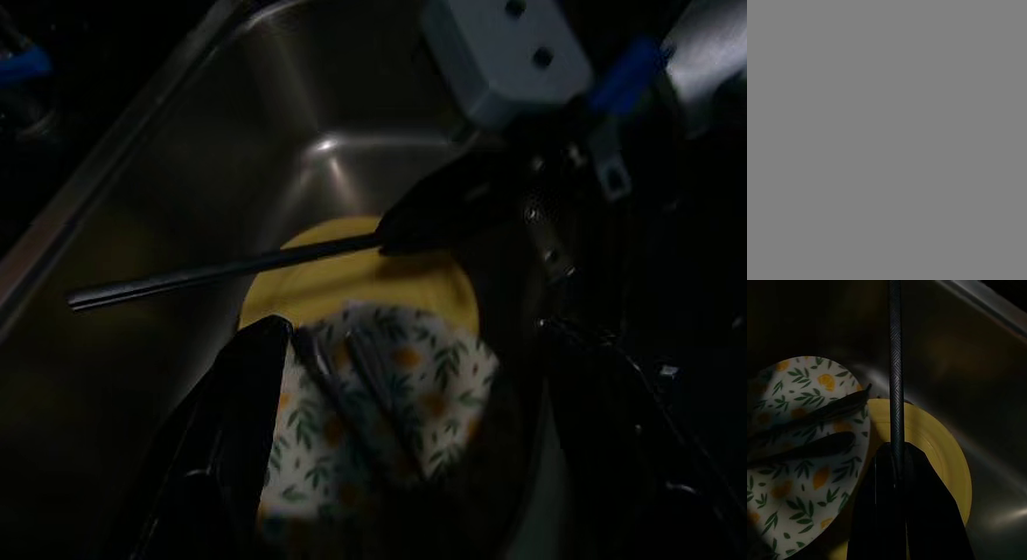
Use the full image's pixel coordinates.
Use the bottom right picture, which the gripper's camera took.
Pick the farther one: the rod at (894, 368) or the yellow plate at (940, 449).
the yellow plate
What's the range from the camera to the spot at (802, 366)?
24.4 cm
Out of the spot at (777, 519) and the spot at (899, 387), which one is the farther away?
the spot at (777, 519)
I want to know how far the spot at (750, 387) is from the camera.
25.1 cm
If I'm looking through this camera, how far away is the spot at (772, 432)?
22.1 cm
